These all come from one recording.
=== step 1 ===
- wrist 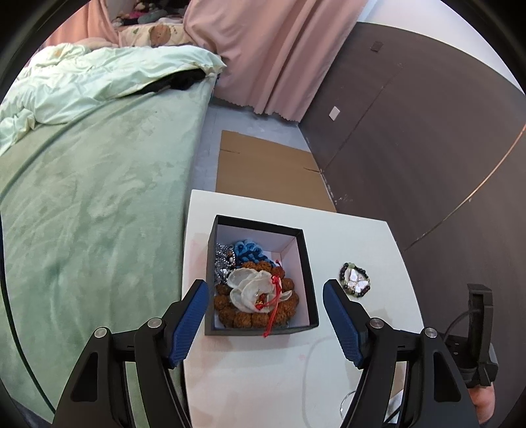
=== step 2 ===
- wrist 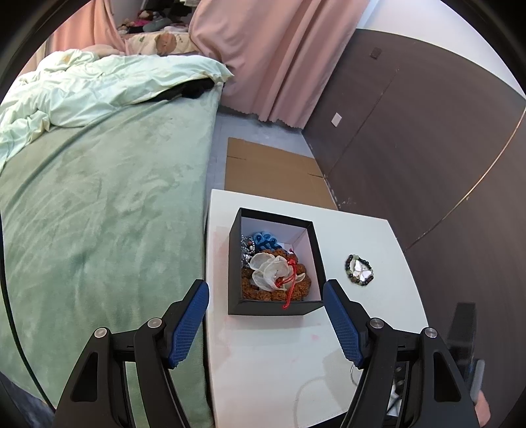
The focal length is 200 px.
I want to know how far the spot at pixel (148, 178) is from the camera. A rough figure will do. approx. 12 inches
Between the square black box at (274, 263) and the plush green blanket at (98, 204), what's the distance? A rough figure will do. approx. 11 inches
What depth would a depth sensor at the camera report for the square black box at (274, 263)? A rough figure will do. approx. 9 inches
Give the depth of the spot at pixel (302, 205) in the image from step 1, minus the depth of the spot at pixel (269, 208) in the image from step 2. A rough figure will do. 28 inches
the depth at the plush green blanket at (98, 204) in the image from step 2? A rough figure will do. approx. 9 inches
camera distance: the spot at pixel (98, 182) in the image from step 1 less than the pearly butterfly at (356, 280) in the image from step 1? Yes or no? yes
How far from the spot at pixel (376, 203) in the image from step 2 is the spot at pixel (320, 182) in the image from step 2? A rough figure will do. approx. 19 inches
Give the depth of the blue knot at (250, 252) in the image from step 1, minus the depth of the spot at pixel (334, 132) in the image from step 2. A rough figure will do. -40 inches
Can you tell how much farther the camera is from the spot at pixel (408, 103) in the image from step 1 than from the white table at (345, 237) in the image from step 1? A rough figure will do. approx. 11 inches
